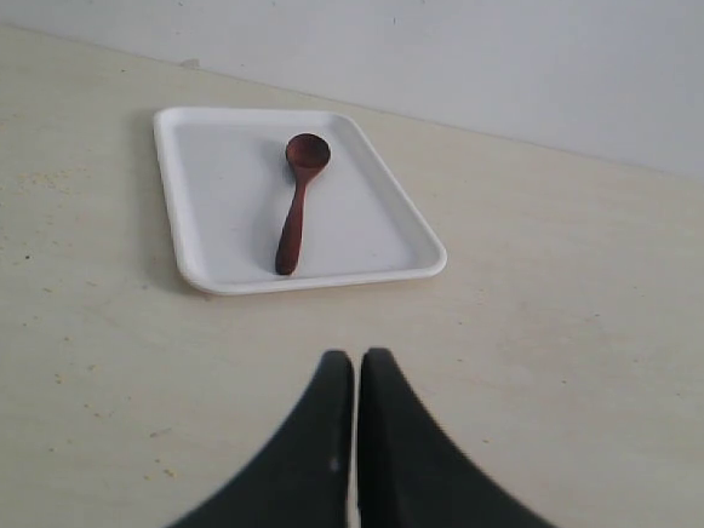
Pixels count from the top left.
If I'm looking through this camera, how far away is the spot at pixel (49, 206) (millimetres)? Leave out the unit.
425

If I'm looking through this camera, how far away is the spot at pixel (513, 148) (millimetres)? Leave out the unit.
653

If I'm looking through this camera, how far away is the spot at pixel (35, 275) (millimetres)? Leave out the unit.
371

